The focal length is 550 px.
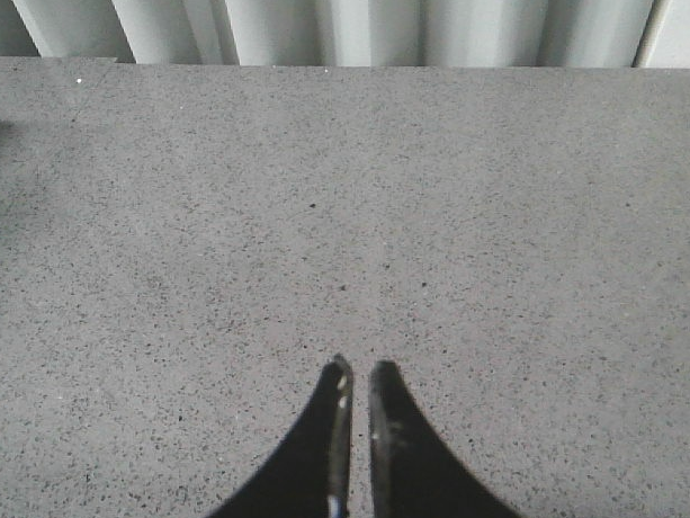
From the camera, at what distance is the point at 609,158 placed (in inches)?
18.79

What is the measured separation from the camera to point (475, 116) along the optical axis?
0.532 metres

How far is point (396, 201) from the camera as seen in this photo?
465mm

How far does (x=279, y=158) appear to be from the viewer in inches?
20.20

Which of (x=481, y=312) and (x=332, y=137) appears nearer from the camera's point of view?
(x=481, y=312)

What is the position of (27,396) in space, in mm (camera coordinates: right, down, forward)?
(-208, 90, 370)

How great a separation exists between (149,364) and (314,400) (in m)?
0.316

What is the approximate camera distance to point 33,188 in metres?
0.509

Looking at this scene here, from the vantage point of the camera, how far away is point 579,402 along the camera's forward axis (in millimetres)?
338

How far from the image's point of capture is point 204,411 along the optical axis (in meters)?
0.353

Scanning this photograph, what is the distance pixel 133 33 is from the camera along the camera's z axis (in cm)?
61.4

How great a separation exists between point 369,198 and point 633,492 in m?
0.280

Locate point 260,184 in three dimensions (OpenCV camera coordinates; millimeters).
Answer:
(-75, -67, 492)

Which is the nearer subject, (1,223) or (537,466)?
(537,466)

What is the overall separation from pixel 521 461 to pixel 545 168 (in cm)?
26.1

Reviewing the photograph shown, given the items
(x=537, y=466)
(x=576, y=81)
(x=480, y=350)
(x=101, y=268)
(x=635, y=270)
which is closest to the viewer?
(x=537, y=466)

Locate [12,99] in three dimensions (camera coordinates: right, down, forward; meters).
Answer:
(-0.361, -0.174, 0.609)

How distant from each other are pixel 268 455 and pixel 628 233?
30.9 centimetres

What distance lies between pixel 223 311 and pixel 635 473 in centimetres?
28.0

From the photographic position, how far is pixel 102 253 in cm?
45.0

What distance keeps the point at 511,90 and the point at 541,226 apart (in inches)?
7.49

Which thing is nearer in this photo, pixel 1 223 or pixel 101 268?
pixel 101 268

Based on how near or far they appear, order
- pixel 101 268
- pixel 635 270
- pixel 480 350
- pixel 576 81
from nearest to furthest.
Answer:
pixel 480 350 → pixel 635 270 → pixel 101 268 → pixel 576 81
